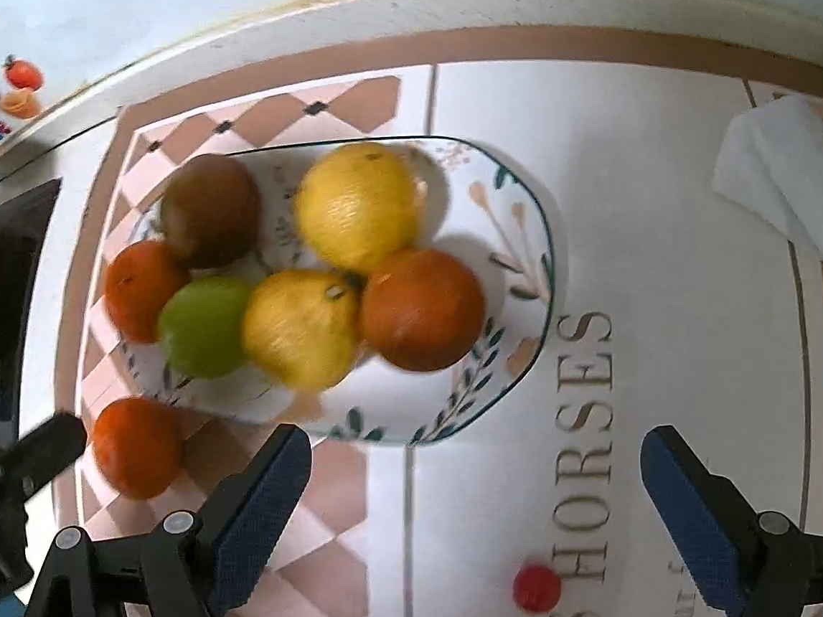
If the white tissue stays put and the dark orange near (423,303) is nudged so they separate, which way is the dark orange near (423,303) nudged, right or left, as the camera sees it?
Answer: Left
Is the strip of image to the left of the white tissue wider than the strip to its right?
Answer: Yes
Which is nearer to bumping into the bottom border of the picture: the white tissue or the dark orange near (423,303)?
Answer: The dark orange
For a loop over y counting up from 0 in top-left-origin pixel coordinates, which is reached first, the white tissue or the dark orange near (423,303)?
Answer: The white tissue
